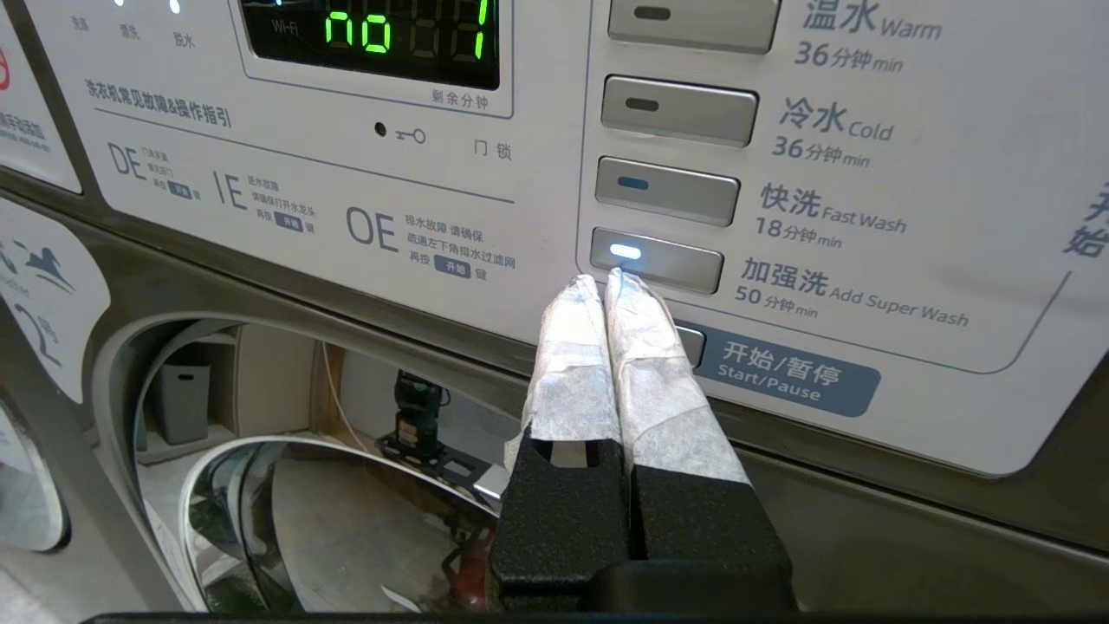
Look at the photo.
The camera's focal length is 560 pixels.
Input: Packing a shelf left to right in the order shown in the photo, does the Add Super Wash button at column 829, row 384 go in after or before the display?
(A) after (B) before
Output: (A) after
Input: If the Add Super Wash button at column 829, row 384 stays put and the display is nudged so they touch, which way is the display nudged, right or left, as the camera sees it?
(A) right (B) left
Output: (A) right
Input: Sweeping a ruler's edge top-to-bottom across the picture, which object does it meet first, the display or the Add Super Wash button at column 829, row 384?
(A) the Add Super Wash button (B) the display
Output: (B) the display
